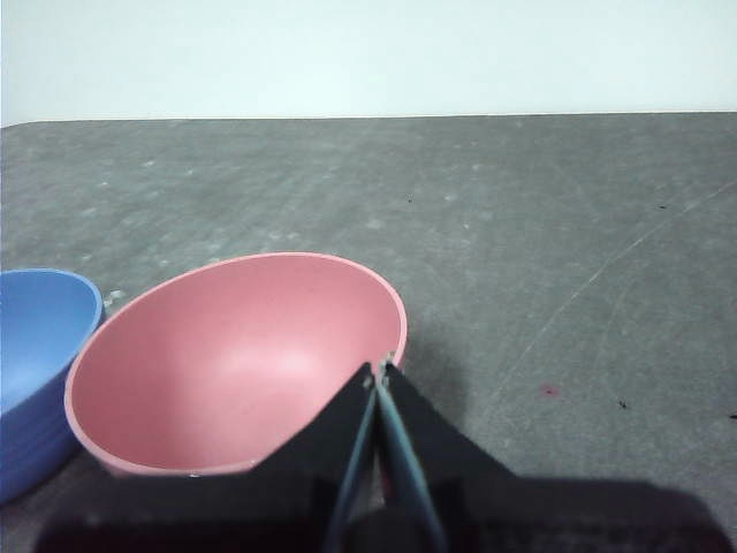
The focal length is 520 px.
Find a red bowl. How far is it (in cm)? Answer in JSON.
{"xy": [219, 363], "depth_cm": 28.7}
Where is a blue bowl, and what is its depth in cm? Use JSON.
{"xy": [50, 305], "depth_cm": 31.1}
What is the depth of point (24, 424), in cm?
22.4
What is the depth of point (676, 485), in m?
0.236
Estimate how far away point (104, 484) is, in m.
0.057
